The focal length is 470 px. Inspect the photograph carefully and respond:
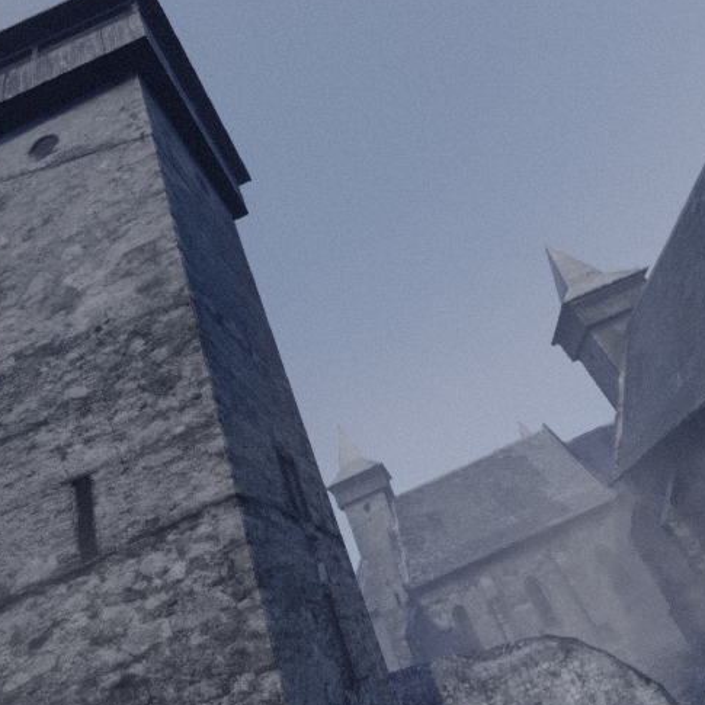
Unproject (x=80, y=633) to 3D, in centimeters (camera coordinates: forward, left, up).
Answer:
(363, 213, -220)

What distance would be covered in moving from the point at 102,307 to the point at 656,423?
1725 cm

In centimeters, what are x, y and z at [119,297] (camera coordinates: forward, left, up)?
(521, 261, 61)

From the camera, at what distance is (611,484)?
19.7 m

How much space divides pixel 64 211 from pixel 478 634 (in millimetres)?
28282

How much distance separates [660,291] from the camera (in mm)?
17526

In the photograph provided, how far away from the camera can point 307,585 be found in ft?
14.7

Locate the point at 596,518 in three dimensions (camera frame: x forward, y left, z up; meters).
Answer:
(26.81, -14.07, -9.58)

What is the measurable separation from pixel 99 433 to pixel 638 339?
69.8 ft

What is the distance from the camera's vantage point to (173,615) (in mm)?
3516

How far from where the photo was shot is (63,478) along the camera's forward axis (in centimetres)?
431

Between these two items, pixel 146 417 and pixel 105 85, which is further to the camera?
pixel 105 85

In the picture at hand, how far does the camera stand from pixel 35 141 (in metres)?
7.23

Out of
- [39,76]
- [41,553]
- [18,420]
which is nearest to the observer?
[41,553]

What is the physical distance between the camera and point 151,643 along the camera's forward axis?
11.4 feet

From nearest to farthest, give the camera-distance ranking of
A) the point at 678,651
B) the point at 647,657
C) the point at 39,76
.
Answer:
the point at 39,76 < the point at 678,651 < the point at 647,657

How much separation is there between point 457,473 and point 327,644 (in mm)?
31023

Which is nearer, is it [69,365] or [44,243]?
[69,365]

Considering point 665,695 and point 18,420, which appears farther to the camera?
point 665,695

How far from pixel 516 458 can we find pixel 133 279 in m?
31.7

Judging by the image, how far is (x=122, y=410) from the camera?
449 centimetres

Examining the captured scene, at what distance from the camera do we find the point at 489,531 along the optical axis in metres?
28.4

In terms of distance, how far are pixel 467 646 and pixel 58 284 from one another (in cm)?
2830
